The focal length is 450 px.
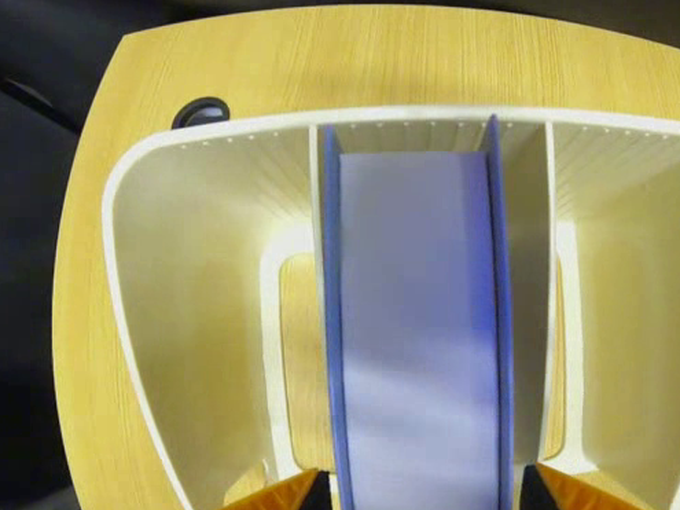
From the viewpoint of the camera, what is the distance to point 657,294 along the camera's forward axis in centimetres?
17.6

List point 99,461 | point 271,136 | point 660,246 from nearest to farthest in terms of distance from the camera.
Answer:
point 271,136
point 660,246
point 99,461

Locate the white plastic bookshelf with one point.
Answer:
(191, 281)

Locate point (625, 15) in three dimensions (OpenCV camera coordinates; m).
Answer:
(0.240, -0.263, 0.279)

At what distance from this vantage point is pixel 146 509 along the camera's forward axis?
289 mm

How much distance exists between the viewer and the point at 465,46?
315 millimetres

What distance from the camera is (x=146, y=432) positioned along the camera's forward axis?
29.7 cm

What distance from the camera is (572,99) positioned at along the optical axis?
0.297 metres

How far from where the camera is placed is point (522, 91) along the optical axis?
302 mm

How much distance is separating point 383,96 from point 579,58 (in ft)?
0.584

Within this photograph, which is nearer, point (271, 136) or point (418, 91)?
point (271, 136)

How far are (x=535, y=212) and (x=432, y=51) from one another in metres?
0.249

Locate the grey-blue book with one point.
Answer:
[422, 404]

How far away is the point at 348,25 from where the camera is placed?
331mm

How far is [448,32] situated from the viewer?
319 millimetres

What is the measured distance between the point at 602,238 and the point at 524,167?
150mm

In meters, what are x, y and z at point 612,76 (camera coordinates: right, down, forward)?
(0.223, -0.187, 0.296)

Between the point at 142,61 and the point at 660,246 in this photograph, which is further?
the point at 142,61

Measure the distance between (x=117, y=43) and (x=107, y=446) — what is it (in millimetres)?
465
